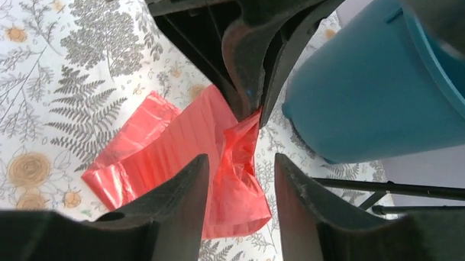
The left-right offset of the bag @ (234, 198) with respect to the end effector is 0.4cm to the left.
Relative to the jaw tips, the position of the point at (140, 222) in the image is lower.
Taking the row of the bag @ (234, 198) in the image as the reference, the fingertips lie above it.
